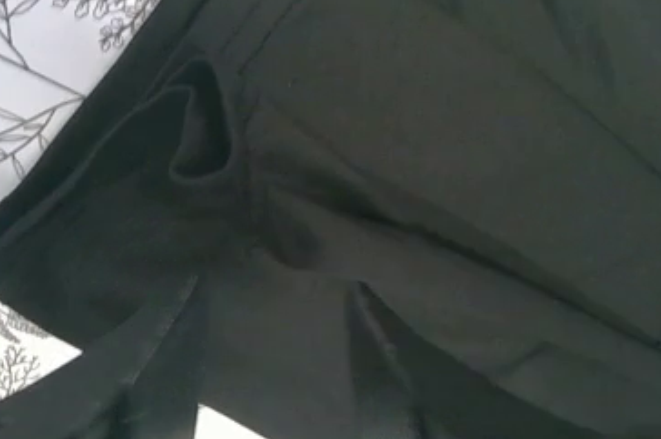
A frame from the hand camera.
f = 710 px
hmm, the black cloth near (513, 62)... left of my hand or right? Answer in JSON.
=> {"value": "right"}
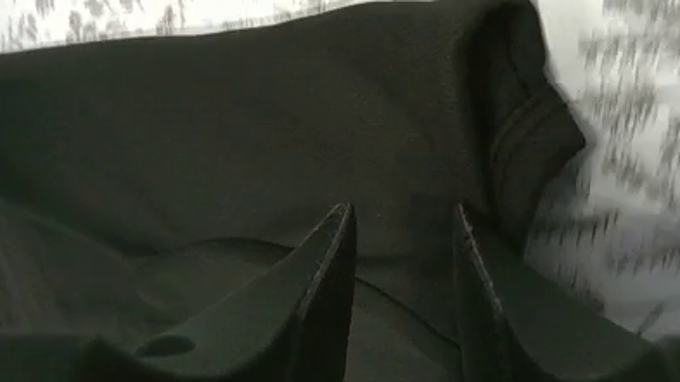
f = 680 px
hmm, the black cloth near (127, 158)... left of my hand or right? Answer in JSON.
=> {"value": "left"}
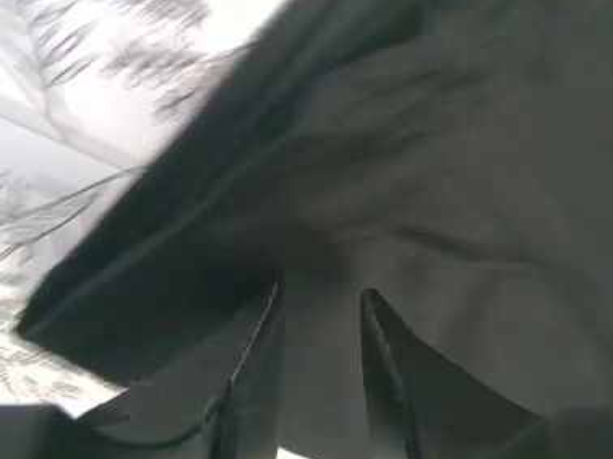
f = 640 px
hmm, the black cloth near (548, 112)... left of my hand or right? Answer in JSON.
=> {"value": "right"}
